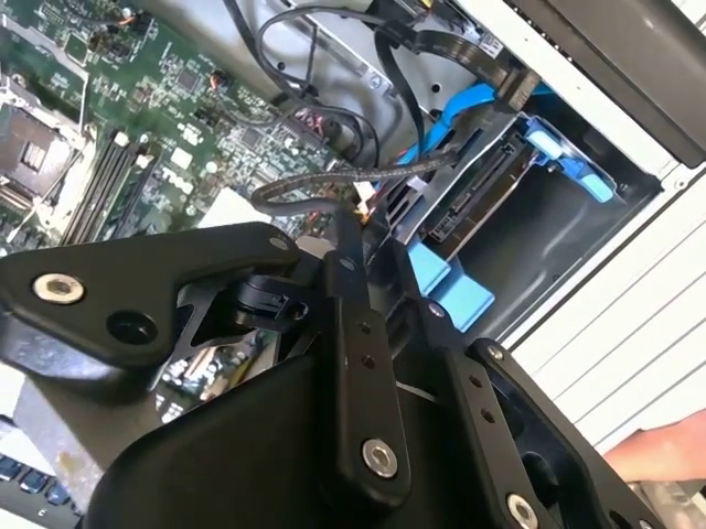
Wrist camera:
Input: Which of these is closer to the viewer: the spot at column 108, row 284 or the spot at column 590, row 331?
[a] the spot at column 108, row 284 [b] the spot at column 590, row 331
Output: a
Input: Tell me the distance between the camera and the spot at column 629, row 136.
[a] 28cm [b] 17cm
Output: b
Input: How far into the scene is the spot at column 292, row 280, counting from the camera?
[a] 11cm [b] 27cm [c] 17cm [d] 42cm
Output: a
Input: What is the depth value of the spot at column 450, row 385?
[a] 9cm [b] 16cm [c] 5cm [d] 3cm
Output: a
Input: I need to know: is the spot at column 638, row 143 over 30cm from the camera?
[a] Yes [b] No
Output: b
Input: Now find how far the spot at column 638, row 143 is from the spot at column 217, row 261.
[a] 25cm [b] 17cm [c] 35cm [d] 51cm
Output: b
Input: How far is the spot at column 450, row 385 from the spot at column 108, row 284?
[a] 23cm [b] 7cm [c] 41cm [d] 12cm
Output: b
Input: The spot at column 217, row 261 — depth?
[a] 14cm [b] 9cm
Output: b
